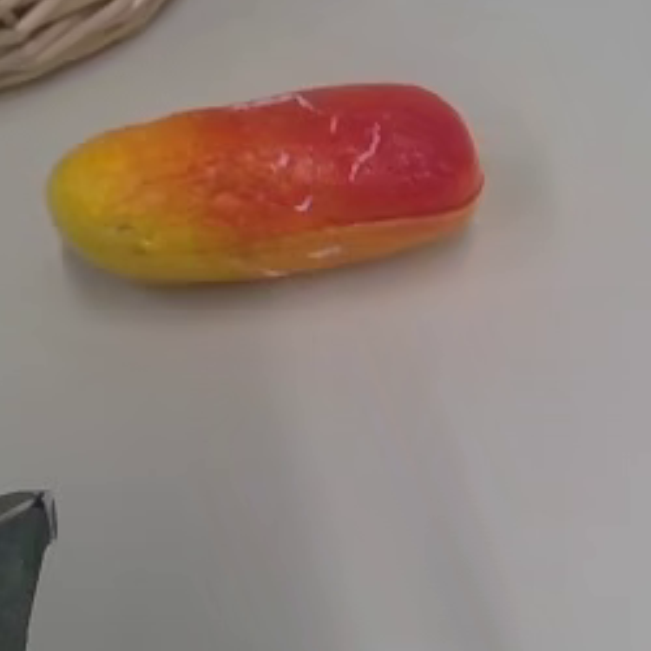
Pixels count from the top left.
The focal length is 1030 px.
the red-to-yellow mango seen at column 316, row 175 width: 4 centimeters.
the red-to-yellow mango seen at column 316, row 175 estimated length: 11 centimeters.
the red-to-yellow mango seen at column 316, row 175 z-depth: 25 centimeters.
